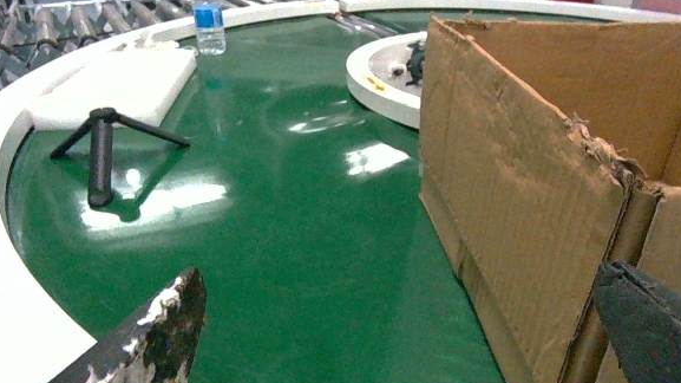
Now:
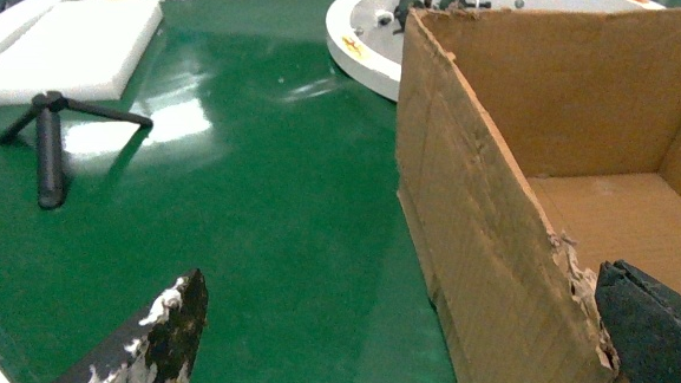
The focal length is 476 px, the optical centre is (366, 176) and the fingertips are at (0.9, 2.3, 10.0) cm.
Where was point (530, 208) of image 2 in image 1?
[546, 111]
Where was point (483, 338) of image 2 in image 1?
[512, 259]
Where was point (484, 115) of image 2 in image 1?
[503, 67]
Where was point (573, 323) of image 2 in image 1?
[589, 177]
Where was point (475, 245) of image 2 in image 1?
[499, 181]
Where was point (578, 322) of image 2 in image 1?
[594, 172]
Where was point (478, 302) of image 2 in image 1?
[505, 230]
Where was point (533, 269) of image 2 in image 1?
[553, 158]
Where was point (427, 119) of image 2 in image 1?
[450, 101]
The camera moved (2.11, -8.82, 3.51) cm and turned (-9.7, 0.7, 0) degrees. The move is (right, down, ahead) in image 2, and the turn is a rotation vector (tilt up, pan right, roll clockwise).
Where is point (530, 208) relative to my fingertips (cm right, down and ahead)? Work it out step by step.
In image 1: (546, 111)
Lens distortion: small
Corrected for the turn = (546, 111) rotated by (9.7, -0.7, 0) degrees = (546, 27)
Disparity in y = 27 - 208 = -181 px
Pixels from centre = 27 - 176 = -149 px
Depth = (focal length · move down - pixels from centre · move ahead) / disparity = (476 · (-8.82) - (-149) · 3.51) / (-181) = (-4198.32 - (-522.99)) / (-181) = -3675.33 / (-181) = 20.3 cm
Right of the camera = (x - centre x) · depth / focal length = (530 - 366) · 20.3 / 476 = 7.0 cm
Down from the camera = (y - centre y) · depth / focal length = (208 - 176) · 20.3 / 476 = 1.4 cm
From the fingertips = (right, down, depth) - fingertips = (7.0, 1.4, 20.3) - (0.9, 2.3, 10.0) = (6.1, -0.9, 10.3) cm
Between the fingers? no
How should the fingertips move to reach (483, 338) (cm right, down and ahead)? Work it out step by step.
In image 1: (512, 259)
Lens distortion: small
Corrected for the turn = (512, 259) rotated by (9.7, -0.7, 0) degrees = (504, 177)
Disparity in y = 177 - 338 = -161 px
Pixels from centre = 177 - 176 = 1 px
Depth = (focal length · move down - pixels from centre · move ahead) / disparity = (476 · (-8.82) - 1 · 3.51) / (-161) = (-4198.32 - 3.51) / (-161) = -4201.83 / (-161) = 26.1 cm
Right of the camera = (x - centre x) · depth / focal length = (483 - 366) · 26.1 / 476 = 6.4 cm
Down from the camera = (y - centre y) · depth / focal length = (338 - 176) · 26.1 / 476 = 8.9 cm
From the fingertips = (right, down, depth) - fingertips = (6.4, 8.9, 26.1) - (0.9, 2.3, 10.0) = (5.5, 6.6, 16.1) cm
Between the fingers? no
